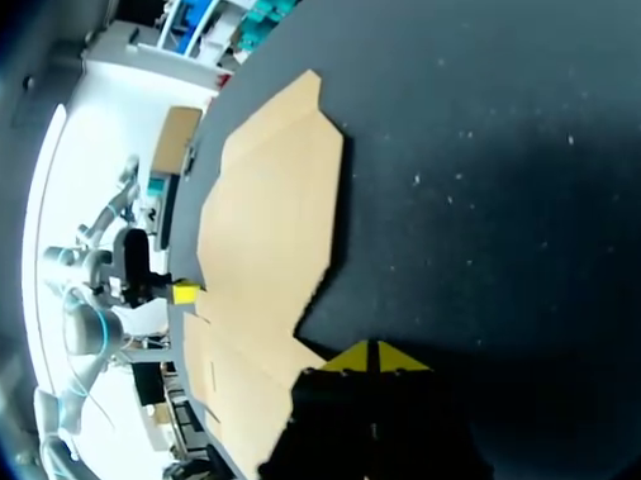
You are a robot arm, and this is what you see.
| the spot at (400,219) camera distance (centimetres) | 10 |
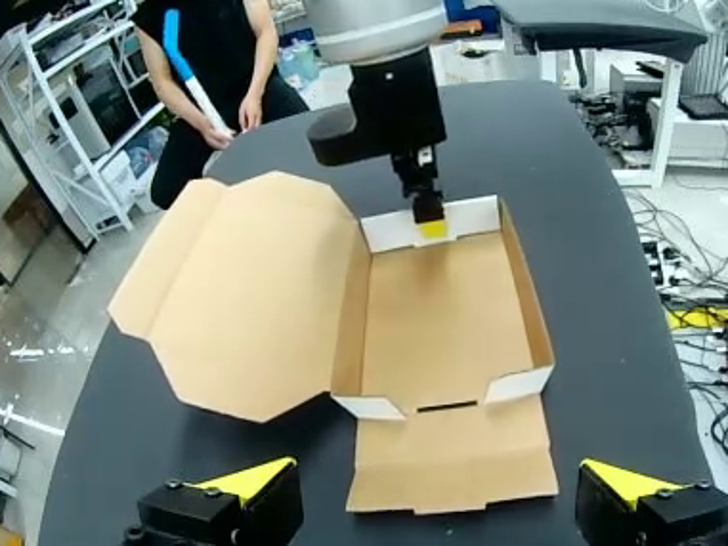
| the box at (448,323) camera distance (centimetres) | 33 |
